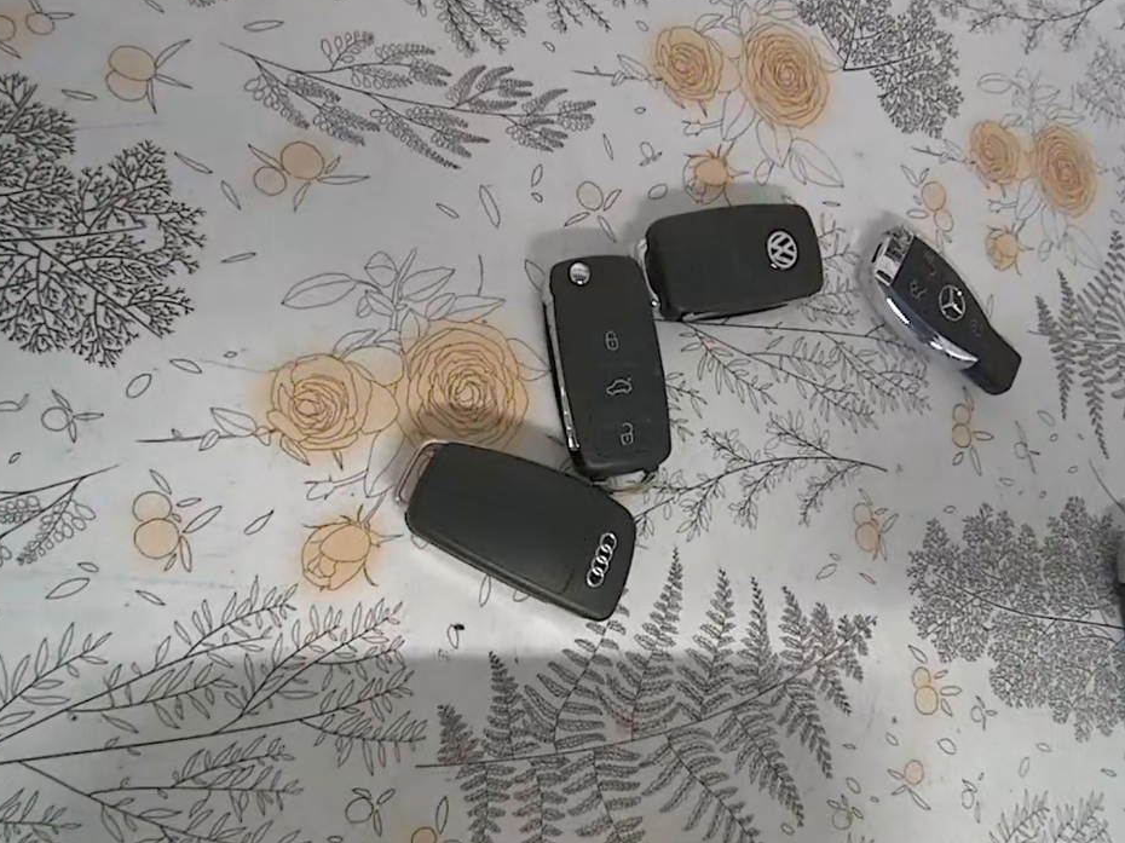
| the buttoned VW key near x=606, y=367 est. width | 3 cm |
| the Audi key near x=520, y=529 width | 3 cm |
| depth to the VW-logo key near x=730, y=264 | 27 cm |
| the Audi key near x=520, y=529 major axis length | 7 cm |
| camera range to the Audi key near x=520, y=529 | 23 cm |
